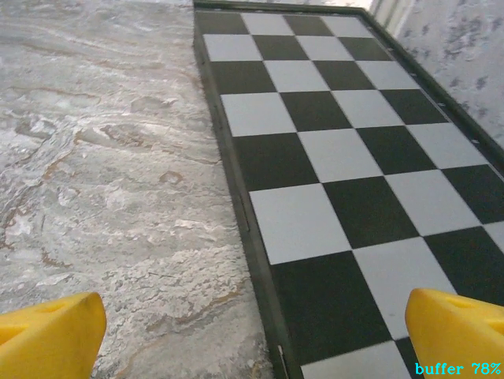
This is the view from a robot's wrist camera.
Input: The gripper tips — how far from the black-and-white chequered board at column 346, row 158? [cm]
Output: 11.5 centimetres
